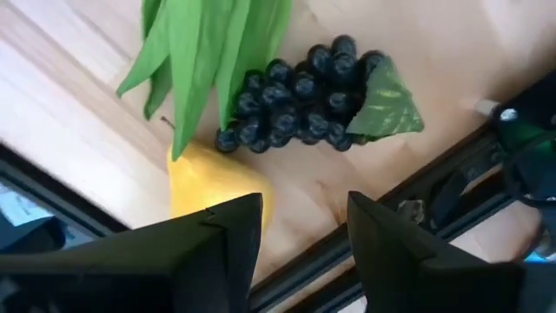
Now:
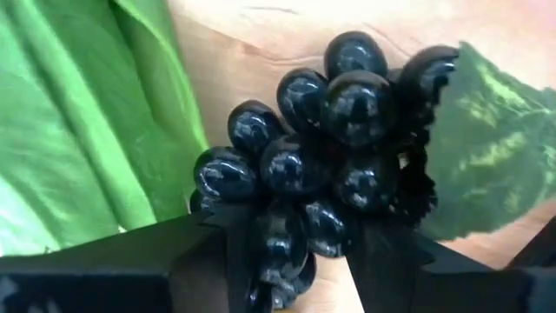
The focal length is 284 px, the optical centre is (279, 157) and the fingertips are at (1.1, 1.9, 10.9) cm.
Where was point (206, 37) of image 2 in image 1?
[297, 2]
